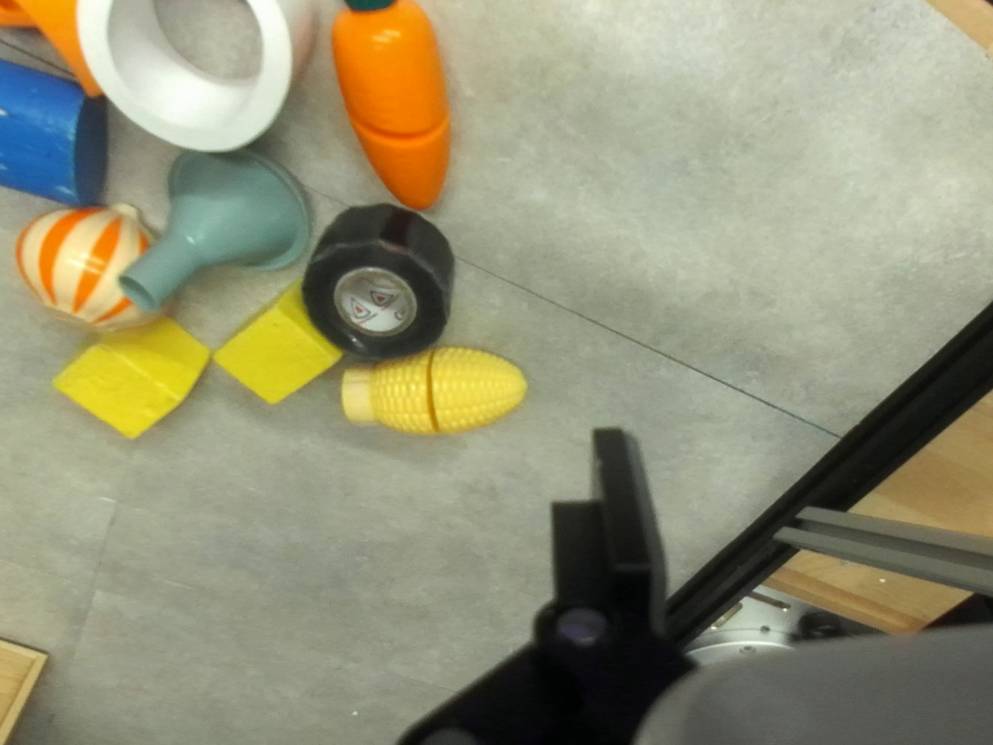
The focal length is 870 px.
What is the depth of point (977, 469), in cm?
42.8
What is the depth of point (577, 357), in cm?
39.3
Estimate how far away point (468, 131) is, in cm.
32.2
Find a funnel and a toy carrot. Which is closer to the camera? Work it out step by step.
Funnel: at (228, 220), depth ≈ 32.3 cm
Toy carrot: at (395, 106), depth ≈ 28.5 cm
Comparison: 28.5 < 32.3
Closer to the camera: toy carrot
